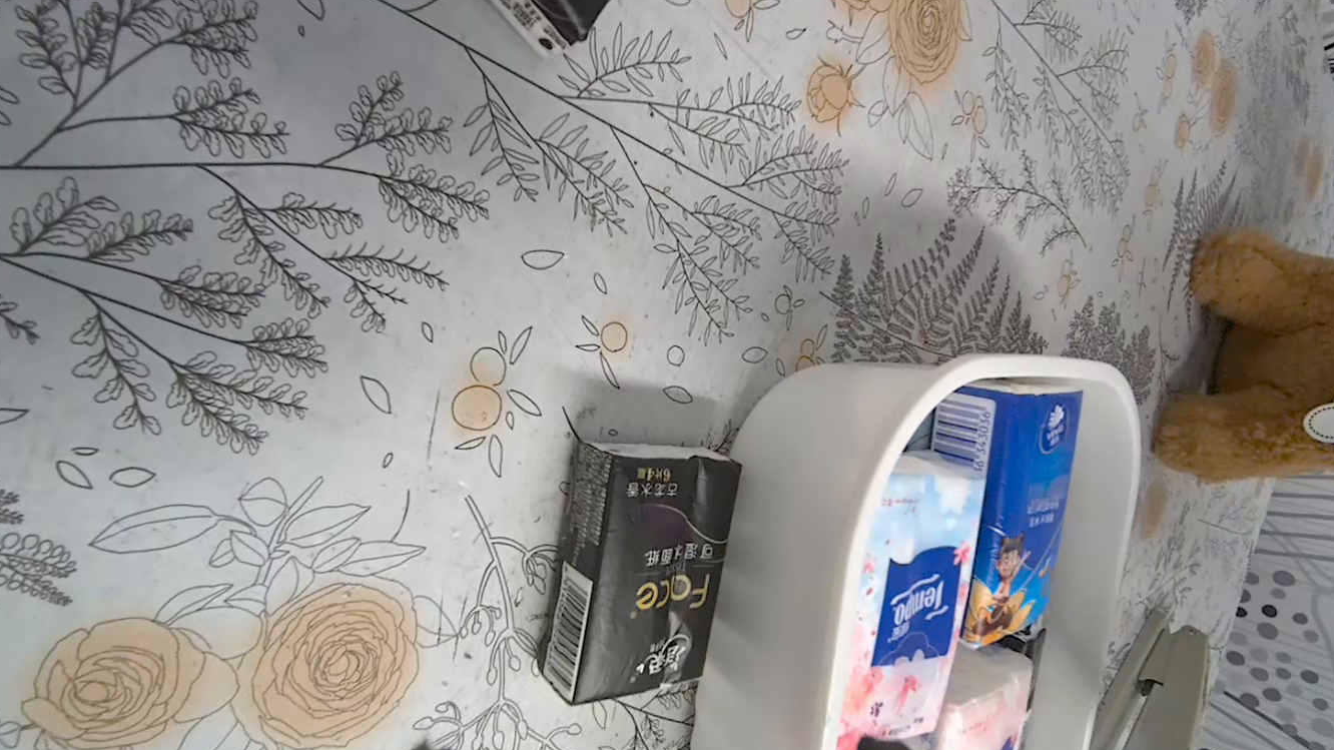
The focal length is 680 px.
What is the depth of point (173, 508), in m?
0.137
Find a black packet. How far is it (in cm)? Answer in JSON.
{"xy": [650, 497], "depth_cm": 17.5}
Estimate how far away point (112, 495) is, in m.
0.131
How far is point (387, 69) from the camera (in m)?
0.146
